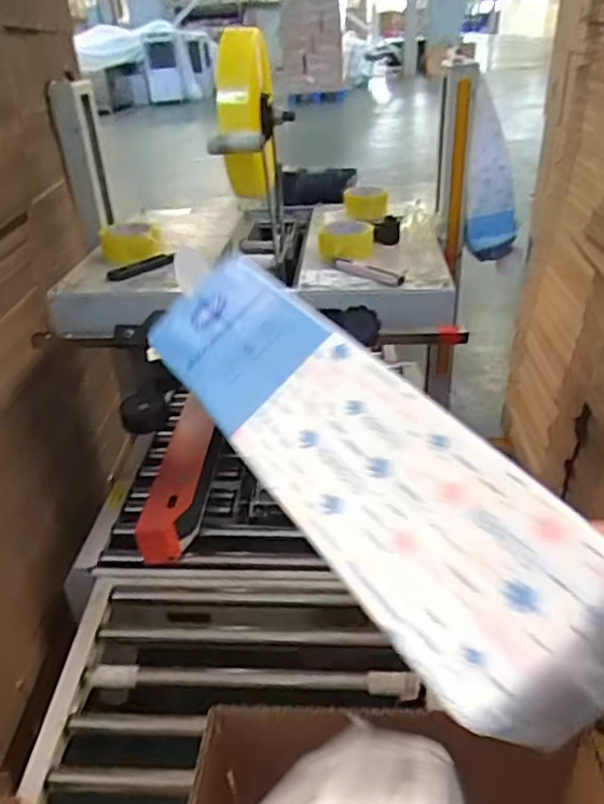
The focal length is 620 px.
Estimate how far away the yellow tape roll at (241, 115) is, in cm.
105.1
